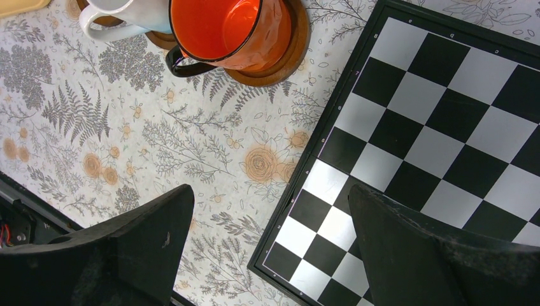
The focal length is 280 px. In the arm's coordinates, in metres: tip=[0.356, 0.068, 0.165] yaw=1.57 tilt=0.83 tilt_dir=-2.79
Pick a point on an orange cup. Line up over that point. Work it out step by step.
Orange cup: pixel (231, 33)
Spot straight below the gripper: (322, 159)
Gap right in the picture ≈ -0.101 m
Gap up in the picture ≈ 0.135 m
Picture right, in the arm's axes = (cos(yaw), sin(yaw)) = (cos(1.57), sin(1.57)) = (0.001, 1.000)
Picture up, in the arm's axes = (-sin(yaw), cos(yaw)) = (-1.000, 0.001)
Move = gap right × picture right + gap up × picture up = -0.101 × (0.001, 1.000) + 0.135 × (-1.000, 0.001) = (-0.135, -0.101) m
Goal = tip + move = (0.356, 0.068) + (-0.135, -0.101) = (0.221, -0.033) m
Length of the move = √((-0.135)² + (-0.101)²) = 0.169 m
Lined up to begin with (within 0.02 m)? 0.169 ≥ 0.02, so no
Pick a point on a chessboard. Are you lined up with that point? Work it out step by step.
Chessboard: pixel (426, 133)
Spot straight below the gripper: (322, 159)
Gap right in the picture ≈ 0.093 m
Gap up in the picture ≈ 0.026 m
Picture right, in the arm's axes = (cos(yaw), sin(yaw)) = (cos(1.57), sin(1.57)) = (0.001, 1.000)
Picture up, in the arm's axes = (-sin(yaw), cos(yaw)) = (-1.000, 0.001)
Move = gap right × picture right + gap up × picture up = 0.093 × (0.001, 1.000) + 0.026 × (-1.000, 0.001) = (-0.026, 0.093) m
Goal = tip + move = (0.356, 0.068) + (-0.026, 0.093) = (0.330, 0.161) m
Length of the move = √((-0.026)² + 0.093²) = 0.097 m
Lined up (within 0.02 m)? 0.097 ≥ 0.02, so no
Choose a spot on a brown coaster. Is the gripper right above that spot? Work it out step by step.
Brown coaster: pixel (267, 78)
Spot straight below the gripper: (322, 159)
Gap right in the picture ≈ -0.062 m
Gap up in the picture ≈ 0.085 m
Picture right, in the arm's axes = (cos(yaw), sin(yaw)) = (cos(1.57), sin(1.57)) = (0.001, 1.000)
Picture up, in the arm's axes = (-sin(yaw), cos(yaw)) = (-1.000, 0.001)
Move = gap right × picture right + gap up × picture up = -0.062 × (0.001, 1.000) + 0.085 × (-1.000, 0.001) = (-0.085, -0.062) m
Goal = tip + move = (0.356, 0.068) + (-0.085, -0.062) = (0.271, 0.006) m
Length of the move = √((-0.085)² + (-0.062)²) = 0.105 m
Lined up (within 0.02 m)? 0.105 ≥ 0.02, so no
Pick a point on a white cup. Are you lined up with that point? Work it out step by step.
White cup: pixel (145, 14)
Spot straight below the gripper: (322, 159)
Gap right in the picture ≈ -0.161 m
Gap up in the picture ≈ 0.142 m
Picture right, in the arm's axes = (cos(yaw), sin(yaw)) = (cos(1.57), sin(1.57)) = (0.001, 1.000)
Picture up, in the arm's axes = (-sin(yaw), cos(yaw)) = (-1.000, 0.001)
Move = gap right × picture right + gap up × picture up = -0.161 × (0.001, 1.000) + 0.142 × (-1.000, 0.001) = (-0.142, -0.161) m
Goal = tip + move = (0.356, 0.068) + (-0.142, -0.161) = (0.214, -0.093) m
Length of the move = √((-0.142)² + (-0.161)²) = 0.215 m
Lined up (within 0.02 m)? 0.215 ≥ 0.02, so no
